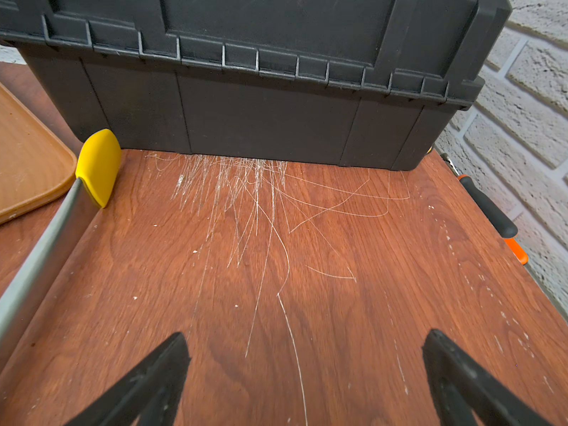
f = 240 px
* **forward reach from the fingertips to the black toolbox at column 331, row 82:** 17 cm
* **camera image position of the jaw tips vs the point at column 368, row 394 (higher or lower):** higher
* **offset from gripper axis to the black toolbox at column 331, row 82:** 2 cm to the right, 9 cm up
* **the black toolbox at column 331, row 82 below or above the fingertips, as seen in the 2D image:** above
